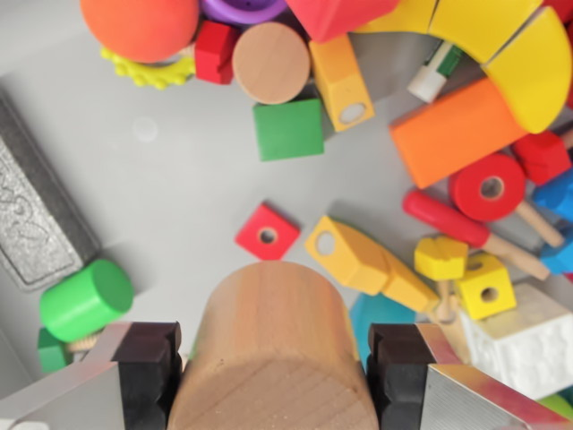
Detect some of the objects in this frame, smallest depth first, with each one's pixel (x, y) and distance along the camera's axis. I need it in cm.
- orange ball: [137, 30]; 23.5 cm
- yellow wooden block: [338, 79]; 24.3 cm
- yellow wooden block: [480, 28]; 24.8 cm
- yellow wooden block: [533, 73]; 25.1 cm
- red square block: [215, 44]; 25.7 cm
- green block: [294, 129]; 27.7 cm
- red square block: [543, 157]; 28.3 cm
- yellow curved block: [177, 73]; 28.6 cm
- yellow curved block: [354, 260]; 28.7 cm
- yellow wooden block: [352, 258]; 28.8 cm
- orange rectangular block: [435, 141]; 29.0 cm
- white block: [528, 348]; 29.8 cm
- green cylinder block: [98, 295]; 30.0 cm
- yellow wooden block: [442, 258]; 30.5 cm
- yellow wooden block: [486, 289]; 32.3 cm
- green block: [53, 355]; 32.9 cm
- red square block: [266, 235]; 33.0 cm

